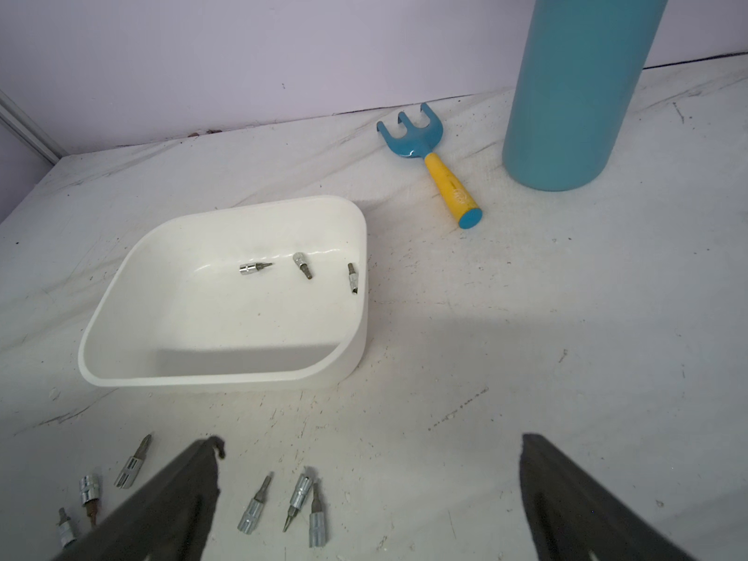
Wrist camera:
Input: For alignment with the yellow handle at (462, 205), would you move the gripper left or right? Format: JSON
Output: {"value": "right"}
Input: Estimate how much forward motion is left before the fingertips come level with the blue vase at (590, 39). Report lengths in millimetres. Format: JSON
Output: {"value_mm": 207}
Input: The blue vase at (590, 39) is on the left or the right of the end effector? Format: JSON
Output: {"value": "right"}
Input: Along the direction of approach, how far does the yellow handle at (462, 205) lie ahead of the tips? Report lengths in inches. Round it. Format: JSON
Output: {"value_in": 10}
